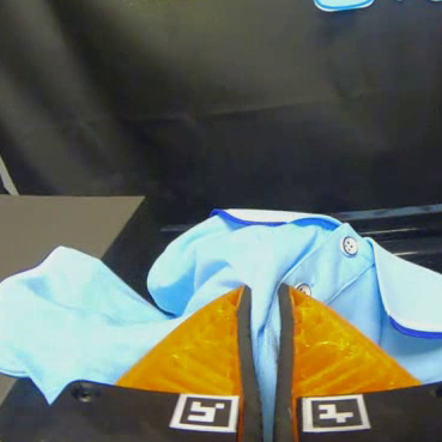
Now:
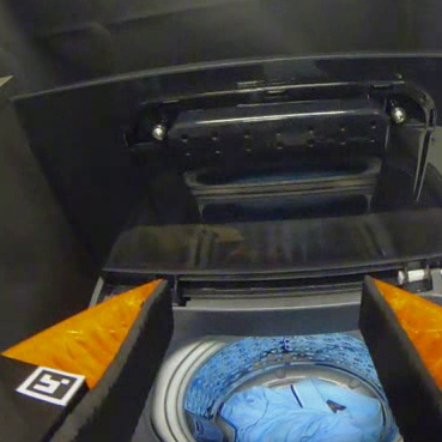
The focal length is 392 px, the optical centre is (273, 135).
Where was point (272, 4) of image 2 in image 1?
[352, 98]
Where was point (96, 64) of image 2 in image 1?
[186, 148]
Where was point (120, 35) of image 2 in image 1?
[210, 123]
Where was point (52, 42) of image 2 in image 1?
[142, 125]
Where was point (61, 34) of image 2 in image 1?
[152, 118]
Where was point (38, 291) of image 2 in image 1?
hidden
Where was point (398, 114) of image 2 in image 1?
out of view
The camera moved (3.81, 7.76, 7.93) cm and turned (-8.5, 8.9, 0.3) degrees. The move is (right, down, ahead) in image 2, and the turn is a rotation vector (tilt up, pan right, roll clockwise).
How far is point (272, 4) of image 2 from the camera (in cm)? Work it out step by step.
Match in image 1: (352, 98)
Lens distortion: too large to triangulate
Depth ≈ 68.0 cm
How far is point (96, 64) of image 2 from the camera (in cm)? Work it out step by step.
Match in image 1: (186, 148)
Lens distortion: too large to triangulate
Depth ≈ 74.0 cm
